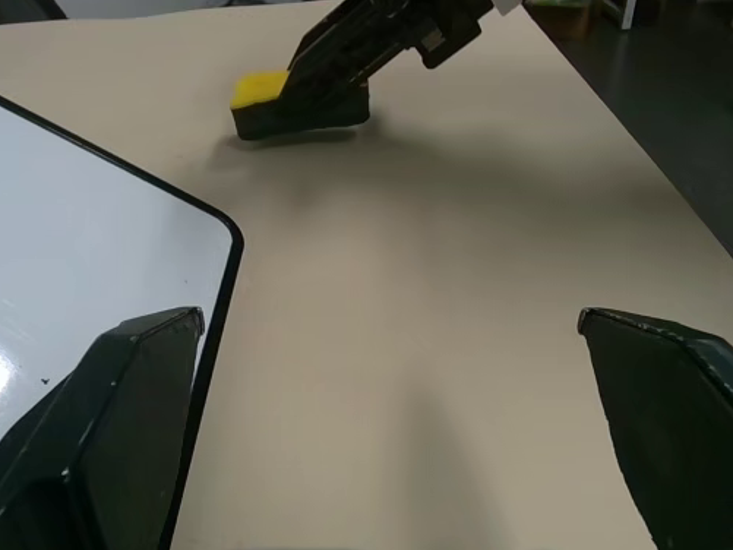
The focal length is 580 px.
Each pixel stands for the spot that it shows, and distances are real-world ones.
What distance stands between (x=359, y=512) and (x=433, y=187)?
0.525 feet

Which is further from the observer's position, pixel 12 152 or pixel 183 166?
pixel 183 166

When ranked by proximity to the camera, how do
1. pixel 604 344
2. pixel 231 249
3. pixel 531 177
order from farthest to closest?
pixel 531 177
pixel 231 249
pixel 604 344

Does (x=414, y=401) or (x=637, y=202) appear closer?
(x=414, y=401)

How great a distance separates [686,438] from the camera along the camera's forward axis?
73 mm

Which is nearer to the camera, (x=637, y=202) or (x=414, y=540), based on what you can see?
(x=414, y=540)

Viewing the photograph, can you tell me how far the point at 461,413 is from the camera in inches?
6.73

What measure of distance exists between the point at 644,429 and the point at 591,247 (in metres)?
0.160

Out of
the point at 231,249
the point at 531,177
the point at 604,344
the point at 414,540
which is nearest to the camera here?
the point at 604,344

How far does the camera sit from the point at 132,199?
0.585 ft

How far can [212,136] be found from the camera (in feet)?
1.043

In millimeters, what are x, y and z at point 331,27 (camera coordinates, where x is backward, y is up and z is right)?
(-263, 114, -16)

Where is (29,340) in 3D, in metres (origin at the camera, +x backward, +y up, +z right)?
(-0.124, -0.014, -0.075)

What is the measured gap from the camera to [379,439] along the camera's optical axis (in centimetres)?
16.5

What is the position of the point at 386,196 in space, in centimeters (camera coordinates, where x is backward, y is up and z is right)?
(-26.3, 3.5, 0.9)

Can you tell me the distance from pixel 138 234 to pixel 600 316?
131mm

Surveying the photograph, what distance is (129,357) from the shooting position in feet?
0.233

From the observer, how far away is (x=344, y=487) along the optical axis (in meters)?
0.154

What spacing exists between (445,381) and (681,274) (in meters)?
0.106

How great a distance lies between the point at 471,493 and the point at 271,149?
21.1 cm

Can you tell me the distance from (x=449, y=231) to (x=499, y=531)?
13.0cm

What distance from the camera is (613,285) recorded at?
0.215 meters

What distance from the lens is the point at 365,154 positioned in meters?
0.293
